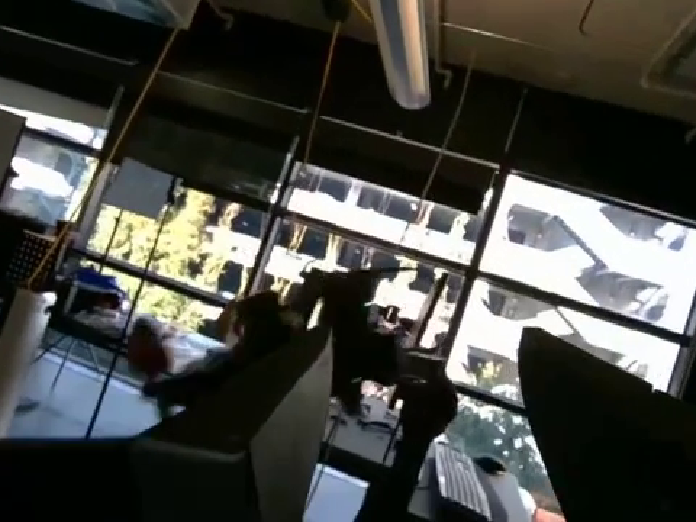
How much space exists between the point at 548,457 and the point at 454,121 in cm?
364.0

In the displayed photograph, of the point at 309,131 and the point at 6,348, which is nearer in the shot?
the point at 6,348

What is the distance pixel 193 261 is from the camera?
147.33 inches

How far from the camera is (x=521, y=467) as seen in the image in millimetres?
3222

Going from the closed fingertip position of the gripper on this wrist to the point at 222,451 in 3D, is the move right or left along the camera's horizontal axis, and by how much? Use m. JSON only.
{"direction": "left", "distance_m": 0.033}

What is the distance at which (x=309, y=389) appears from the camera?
0.08 meters

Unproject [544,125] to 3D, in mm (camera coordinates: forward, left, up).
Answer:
(3322, -1438, 992)

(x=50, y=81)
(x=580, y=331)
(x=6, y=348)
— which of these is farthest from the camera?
(x=50, y=81)

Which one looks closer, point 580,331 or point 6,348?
point 6,348

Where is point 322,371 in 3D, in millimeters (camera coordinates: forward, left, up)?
(89, 5, -21)

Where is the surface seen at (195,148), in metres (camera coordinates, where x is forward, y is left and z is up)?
(3.770, 1.184, 0.876)

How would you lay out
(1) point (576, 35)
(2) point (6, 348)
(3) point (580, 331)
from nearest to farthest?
1. (2) point (6, 348)
2. (1) point (576, 35)
3. (3) point (580, 331)

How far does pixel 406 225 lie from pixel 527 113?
1.21 meters

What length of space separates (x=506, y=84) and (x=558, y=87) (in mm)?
376

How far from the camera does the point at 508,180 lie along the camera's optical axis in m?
3.42

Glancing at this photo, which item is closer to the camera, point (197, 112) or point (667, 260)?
point (667, 260)

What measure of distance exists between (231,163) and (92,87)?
1310 millimetres

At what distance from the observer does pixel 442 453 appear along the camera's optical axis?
1485 mm

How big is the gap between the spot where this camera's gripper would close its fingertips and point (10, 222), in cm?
274.0

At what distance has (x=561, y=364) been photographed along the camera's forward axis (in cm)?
8.3

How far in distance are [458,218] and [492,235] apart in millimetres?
279

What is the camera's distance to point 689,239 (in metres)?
3.11

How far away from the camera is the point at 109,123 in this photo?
385.8cm

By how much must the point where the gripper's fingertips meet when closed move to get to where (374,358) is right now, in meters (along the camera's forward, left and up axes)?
(0.361, -0.008, -0.078)

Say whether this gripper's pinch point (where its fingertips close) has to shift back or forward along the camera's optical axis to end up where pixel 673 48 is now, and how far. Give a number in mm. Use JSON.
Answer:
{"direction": "forward", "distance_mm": 2320}

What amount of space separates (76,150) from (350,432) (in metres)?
3.58

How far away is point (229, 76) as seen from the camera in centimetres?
376.7
